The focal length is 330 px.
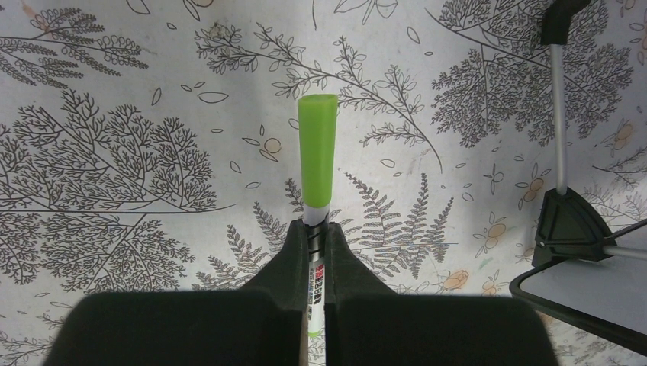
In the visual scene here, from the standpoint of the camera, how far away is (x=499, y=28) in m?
0.146

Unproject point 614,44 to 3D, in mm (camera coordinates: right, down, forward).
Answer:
(147, -72, 165)

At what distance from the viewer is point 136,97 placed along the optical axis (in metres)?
0.123

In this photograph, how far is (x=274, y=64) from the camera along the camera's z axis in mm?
130

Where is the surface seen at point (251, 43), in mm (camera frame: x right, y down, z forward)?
(-28, -55, 124)

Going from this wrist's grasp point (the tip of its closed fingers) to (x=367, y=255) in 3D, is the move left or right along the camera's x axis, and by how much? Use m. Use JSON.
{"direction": "right", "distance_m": 0.027}

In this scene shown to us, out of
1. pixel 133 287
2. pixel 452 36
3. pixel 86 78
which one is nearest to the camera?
pixel 86 78

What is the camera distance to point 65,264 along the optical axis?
0.149 meters

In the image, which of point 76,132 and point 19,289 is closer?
point 76,132

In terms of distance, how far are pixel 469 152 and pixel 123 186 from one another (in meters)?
0.168

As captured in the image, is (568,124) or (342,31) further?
(568,124)

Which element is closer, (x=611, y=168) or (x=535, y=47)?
(x=535, y=47)

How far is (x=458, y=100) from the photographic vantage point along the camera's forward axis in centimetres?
15.8

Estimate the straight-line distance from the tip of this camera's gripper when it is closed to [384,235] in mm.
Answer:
54

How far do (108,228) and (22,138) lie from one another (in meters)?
0.047

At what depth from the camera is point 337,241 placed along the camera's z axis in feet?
0.378

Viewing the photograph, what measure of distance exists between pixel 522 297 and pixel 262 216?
5.65 inches

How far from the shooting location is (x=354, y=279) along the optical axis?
0.082 meters

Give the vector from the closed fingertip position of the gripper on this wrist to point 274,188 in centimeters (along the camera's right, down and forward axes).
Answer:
(-2.2, -1.8, 0.7)

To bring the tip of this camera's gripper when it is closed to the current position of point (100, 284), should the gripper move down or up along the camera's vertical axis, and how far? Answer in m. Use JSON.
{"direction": "down", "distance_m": 0.029}

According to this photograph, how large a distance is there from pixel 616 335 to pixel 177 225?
7.21 inches

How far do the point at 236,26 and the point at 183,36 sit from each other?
2.0 cm

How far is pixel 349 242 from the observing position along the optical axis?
0.604 ft

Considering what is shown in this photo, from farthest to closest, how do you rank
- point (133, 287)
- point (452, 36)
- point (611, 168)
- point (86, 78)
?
point (611, 168), point (133, 287), point (452, 36), point (86, 78)

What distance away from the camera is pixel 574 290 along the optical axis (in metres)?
0.156

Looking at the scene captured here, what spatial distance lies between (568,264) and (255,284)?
0.627 feet

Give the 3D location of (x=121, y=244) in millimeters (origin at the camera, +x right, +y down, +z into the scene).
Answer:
(-94, 27, 150)
